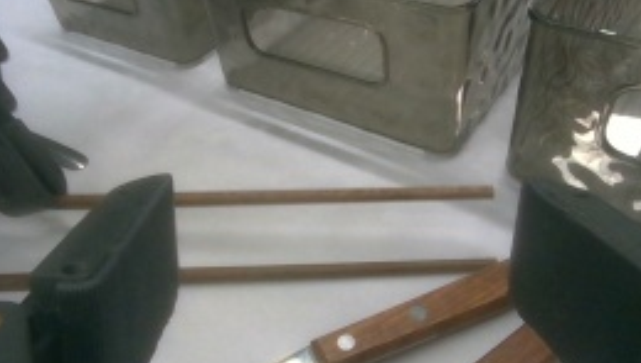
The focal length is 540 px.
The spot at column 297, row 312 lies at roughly 20.4 cm from the camera.
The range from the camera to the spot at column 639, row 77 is 17.7 cm.
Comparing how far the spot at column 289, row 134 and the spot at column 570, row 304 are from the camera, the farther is the spot at column 289, row 134.
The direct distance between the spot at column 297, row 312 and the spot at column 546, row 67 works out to 12.8 cm.
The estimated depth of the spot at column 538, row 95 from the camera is 20.6 cm.
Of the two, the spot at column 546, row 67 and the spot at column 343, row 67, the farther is the spot at column 343, row 67.
